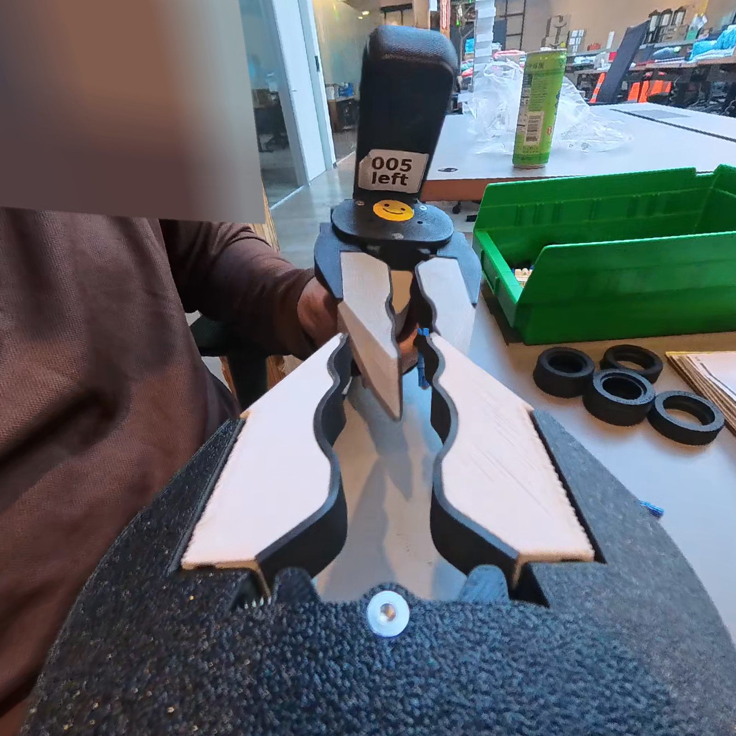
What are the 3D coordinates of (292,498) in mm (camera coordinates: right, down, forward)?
(-14, 25, 73)

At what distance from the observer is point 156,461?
24.9 cm

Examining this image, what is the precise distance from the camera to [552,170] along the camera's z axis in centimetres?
58.0

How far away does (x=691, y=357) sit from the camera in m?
0.29

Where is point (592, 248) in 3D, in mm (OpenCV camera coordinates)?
(176, -93, 280)

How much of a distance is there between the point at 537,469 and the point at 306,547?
5.0cm

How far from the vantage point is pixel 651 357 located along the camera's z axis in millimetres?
299

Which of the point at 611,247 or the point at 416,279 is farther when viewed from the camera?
the point at 611,247

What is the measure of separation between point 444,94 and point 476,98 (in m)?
0.69

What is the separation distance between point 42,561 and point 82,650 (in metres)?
0.20

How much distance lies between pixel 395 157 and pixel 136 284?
0.20 metres

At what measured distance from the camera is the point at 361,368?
0.546ft

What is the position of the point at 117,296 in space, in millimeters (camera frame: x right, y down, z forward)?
(-168, -48, 266)

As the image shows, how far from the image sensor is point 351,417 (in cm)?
30.6

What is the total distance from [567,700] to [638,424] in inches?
11.21

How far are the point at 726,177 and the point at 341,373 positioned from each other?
560 mm

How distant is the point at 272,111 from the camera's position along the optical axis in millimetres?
4285

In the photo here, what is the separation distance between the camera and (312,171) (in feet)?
14.70

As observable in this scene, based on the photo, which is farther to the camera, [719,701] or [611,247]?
[611,247]

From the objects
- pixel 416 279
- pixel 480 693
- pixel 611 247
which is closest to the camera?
pixel 480 693

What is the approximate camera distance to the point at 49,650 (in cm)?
19.1

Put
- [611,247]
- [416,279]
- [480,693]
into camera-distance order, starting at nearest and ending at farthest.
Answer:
[480,693], [416,279], [611,247]
